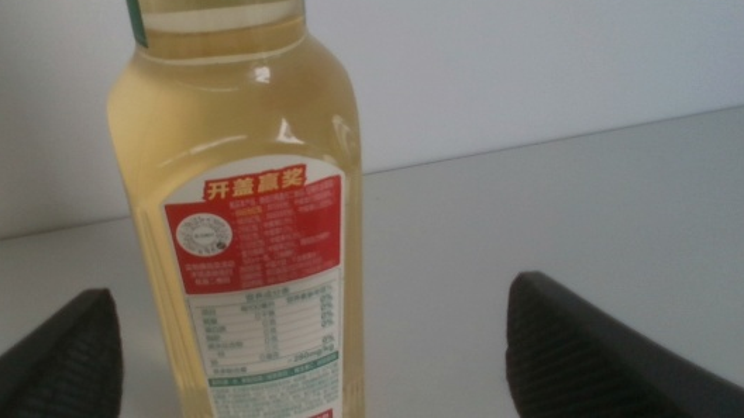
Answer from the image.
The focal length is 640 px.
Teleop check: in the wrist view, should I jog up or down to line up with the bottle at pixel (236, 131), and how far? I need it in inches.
To line the gripper up with the bottle at pixel (236, 131) in its own frame, it must move 1.1 inches up.
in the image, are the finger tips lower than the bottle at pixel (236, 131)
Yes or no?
Yes.
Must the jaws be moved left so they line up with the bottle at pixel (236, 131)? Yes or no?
Yes.
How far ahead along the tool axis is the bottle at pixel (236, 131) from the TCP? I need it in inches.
Along the gripper's pointing direction, the bottle at pixel (236, 131) lies ahead of the fingertips by 1.2 inches.
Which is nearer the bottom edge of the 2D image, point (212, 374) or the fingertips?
Point (212, 374) is nearer the bottom of the 2D image than the fingertips.
